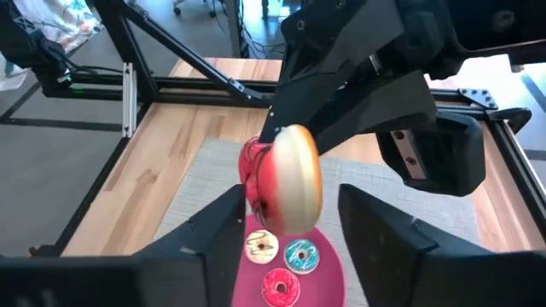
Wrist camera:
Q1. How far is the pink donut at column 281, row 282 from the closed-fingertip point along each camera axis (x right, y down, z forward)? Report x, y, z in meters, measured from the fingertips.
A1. (0.001, 0.155, 0.263)

